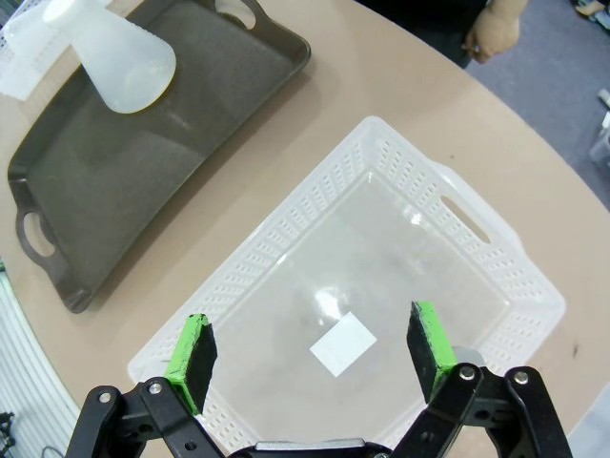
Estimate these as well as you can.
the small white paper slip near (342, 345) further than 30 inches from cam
No.
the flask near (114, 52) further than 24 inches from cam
No.
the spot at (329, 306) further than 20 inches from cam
No.
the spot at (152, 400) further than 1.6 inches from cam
Yes.
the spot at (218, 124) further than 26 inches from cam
No.
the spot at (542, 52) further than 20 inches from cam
Yes.
